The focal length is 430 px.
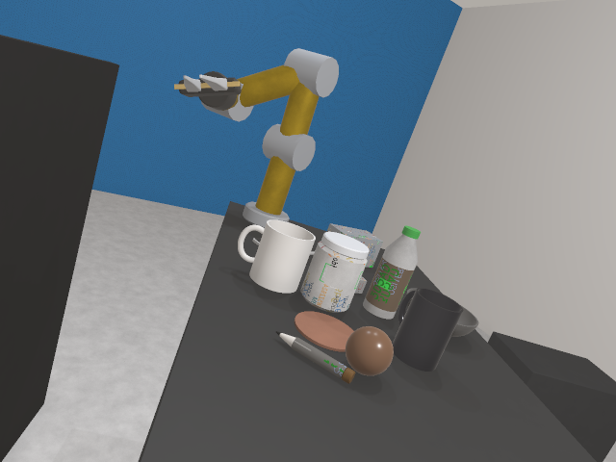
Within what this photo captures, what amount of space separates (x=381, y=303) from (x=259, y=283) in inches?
8.60

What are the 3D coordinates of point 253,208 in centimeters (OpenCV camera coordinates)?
(-13.2, -5.5, 105.2)

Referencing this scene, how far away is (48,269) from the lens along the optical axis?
1.03 m

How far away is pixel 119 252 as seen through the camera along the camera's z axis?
8.145 ft

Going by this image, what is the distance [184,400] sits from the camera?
40.8cm

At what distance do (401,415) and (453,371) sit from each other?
195 millimetres

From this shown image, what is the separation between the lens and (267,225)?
0.72 metres

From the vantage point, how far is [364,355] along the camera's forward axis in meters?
0.53

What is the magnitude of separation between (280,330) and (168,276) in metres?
1.96

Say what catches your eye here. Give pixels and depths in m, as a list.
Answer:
- ball (369, 350): 0.534 m
- coaster (323, 330): 0.635 m
- marker (319, 357): 0.541 m
- mug (278, 255): 0.702 m

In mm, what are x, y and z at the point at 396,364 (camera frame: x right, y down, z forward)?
(126, 191, 622)

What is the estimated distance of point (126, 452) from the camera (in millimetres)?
1263

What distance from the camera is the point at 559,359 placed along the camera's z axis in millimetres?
1757

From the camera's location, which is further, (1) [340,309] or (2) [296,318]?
(1) [340,309]

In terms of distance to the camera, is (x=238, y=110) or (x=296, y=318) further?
(x=238, y=110)

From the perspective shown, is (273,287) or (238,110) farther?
(238,110)

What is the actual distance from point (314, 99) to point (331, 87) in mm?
52

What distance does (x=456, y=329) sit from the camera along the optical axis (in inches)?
29.18
